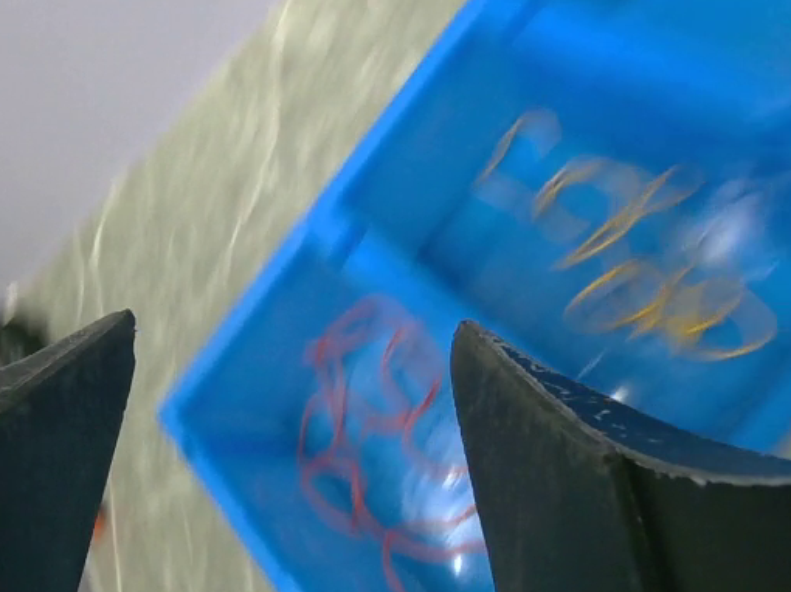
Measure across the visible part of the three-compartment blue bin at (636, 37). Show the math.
Real size ~ 24.0 cm
Opposite edges: (380, 121), (789, 431)
Size in the image = sqrt((789 - 380)**2 + (431 - 121)**2) = 513 px
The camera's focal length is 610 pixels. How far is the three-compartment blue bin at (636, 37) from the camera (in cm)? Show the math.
Distance = focal length * real size / size in the image = 610 * 24.0 / 513 = 28.5 cm
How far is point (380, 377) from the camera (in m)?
0.411
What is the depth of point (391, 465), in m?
0.390
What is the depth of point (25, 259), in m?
0.647
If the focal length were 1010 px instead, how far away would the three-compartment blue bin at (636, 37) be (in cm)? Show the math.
Distance = focal length * real size / size in the image = 1010 * 24.0 / 513 = 47.3 cm
